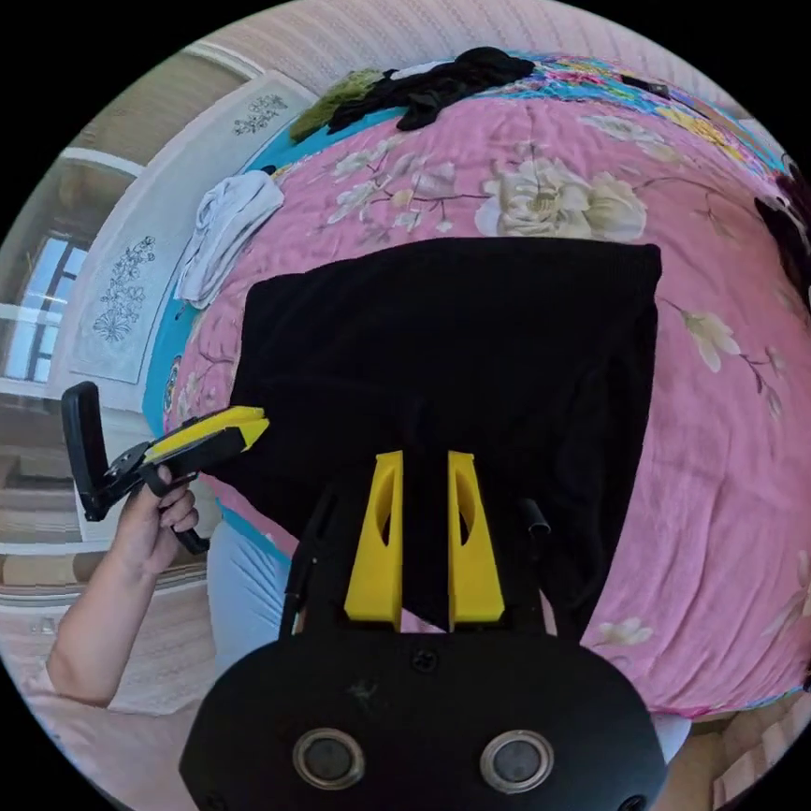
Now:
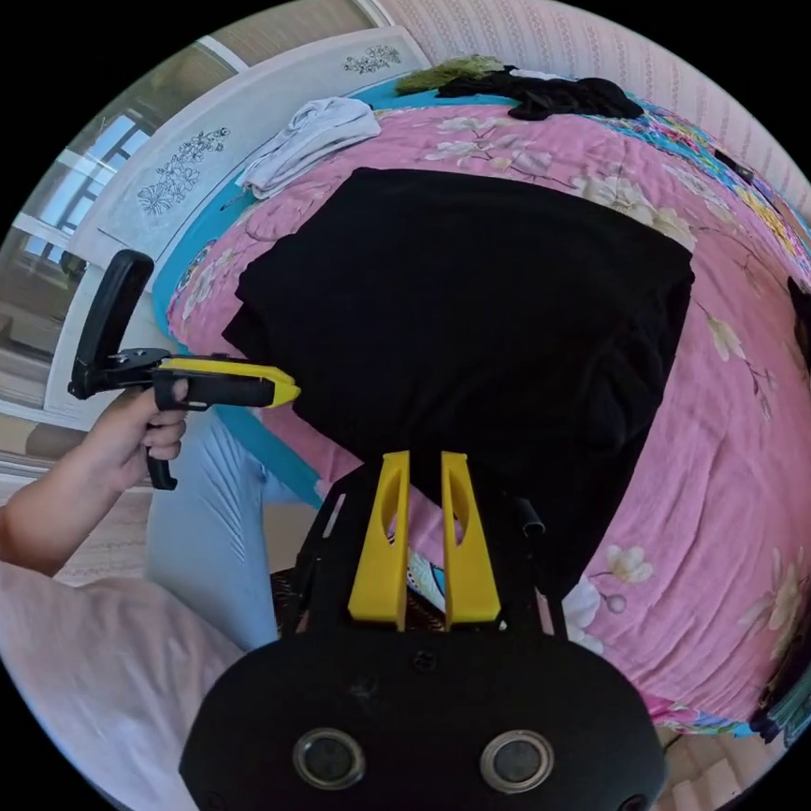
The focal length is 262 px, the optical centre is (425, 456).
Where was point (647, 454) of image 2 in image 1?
[629, 531]
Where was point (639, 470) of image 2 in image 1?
[621, 551]
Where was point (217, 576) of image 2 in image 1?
hidden
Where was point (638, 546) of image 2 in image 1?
[631, 617]
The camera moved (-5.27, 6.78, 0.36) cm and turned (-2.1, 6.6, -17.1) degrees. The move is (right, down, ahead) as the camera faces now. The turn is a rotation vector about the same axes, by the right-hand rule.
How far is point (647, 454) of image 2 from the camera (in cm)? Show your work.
Same point in image 1: (629, 531)
Lens distortion: too large to triangulate
Depth by eye ≈ 12.6 cm
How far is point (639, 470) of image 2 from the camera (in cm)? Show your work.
Same point in image 1: (621, 551)
Lens distortion: too large to triangulate
Depth by eye ≈ 12.7 cm
